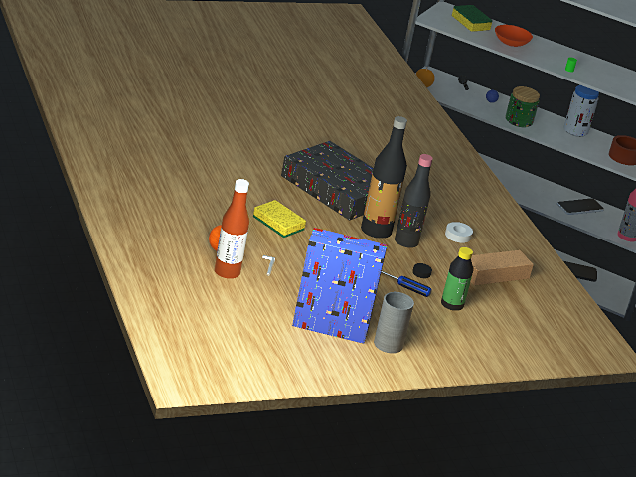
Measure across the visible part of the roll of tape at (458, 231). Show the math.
True size ≈ 6.0 cm
Edges: (447, 229), (471, 235)
Size in the image = sqrt((471 - 447)^2 + (235 - 229)^2) = 25 px
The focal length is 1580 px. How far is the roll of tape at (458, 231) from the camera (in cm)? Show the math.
Depth = focal length * true size / size in the image = 1580 * 6.0 / 25 = 379.2 cm
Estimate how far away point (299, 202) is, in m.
3.838
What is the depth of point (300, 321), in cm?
338.0
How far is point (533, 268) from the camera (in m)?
3.760
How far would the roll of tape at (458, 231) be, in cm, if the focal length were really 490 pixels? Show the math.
Depth = focal length * true size / size in the image = 490 * 6.0 / 25 = 117.6 cm
